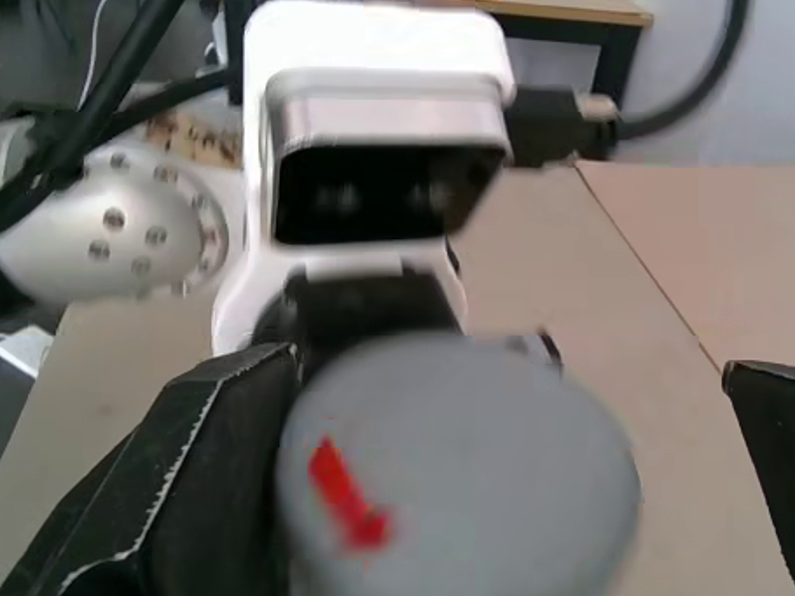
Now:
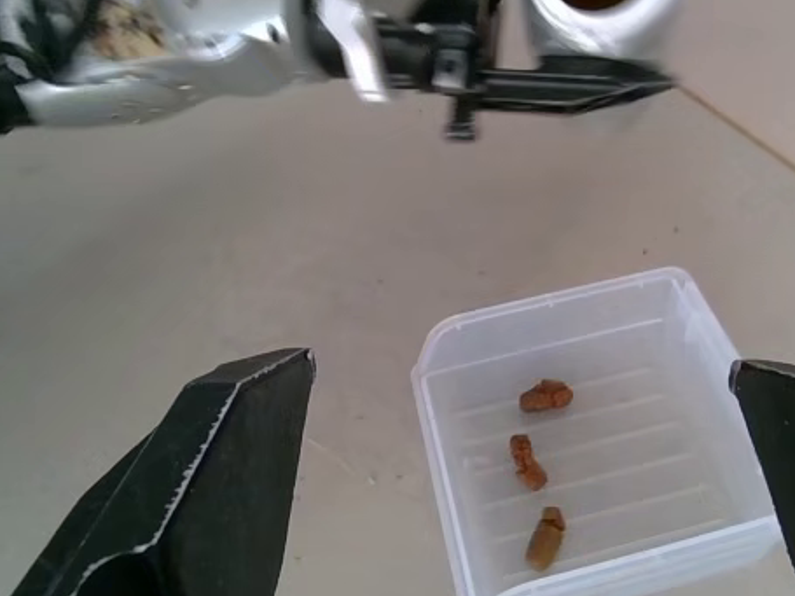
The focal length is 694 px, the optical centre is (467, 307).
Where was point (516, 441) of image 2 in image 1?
out of view
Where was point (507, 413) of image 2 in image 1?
out of view
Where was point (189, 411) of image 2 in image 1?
on the gripper
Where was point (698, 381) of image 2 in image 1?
out of view
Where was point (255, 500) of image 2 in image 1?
on the gripper
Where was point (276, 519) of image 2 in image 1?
on the gripper
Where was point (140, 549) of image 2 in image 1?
on the gripper
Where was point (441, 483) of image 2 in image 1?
out of view
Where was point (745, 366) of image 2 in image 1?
on the gripper
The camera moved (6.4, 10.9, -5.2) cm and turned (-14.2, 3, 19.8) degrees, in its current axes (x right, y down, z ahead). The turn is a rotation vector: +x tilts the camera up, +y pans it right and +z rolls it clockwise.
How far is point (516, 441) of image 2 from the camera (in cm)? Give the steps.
Match in image 1: out of view, so can't triangulate
Estimated depth ≈ 25.6 cm
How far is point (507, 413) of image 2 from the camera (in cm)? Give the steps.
Match in image 1: out of view, so can't triangulate
Estimated depth ≈ 26.7 cm
